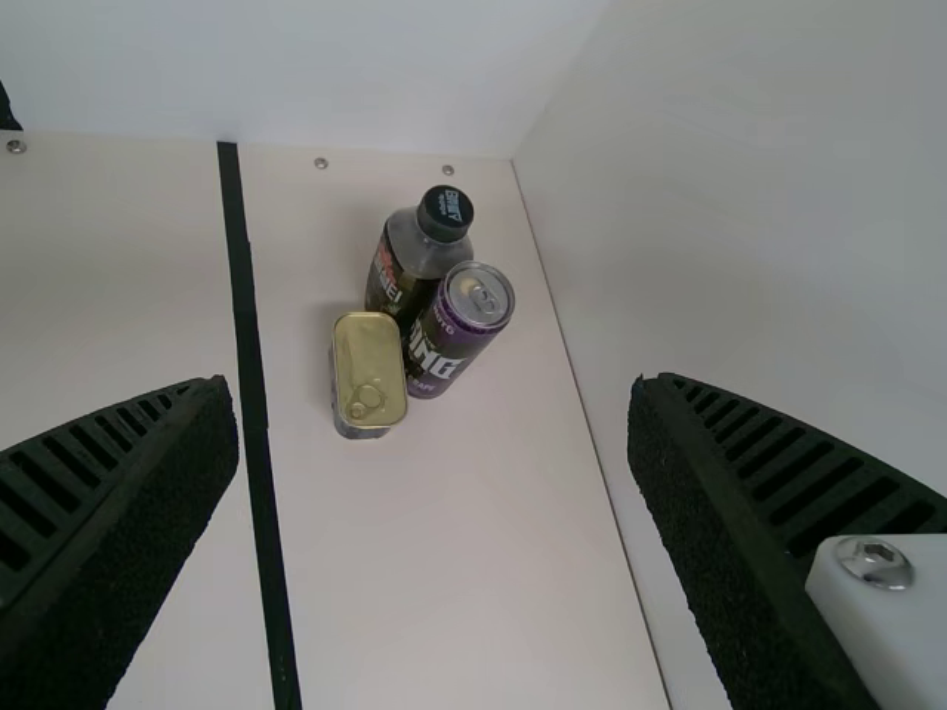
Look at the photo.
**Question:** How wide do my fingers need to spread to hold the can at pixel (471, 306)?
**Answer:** Roughly 49 mm.

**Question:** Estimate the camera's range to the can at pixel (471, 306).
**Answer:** 410 mm.

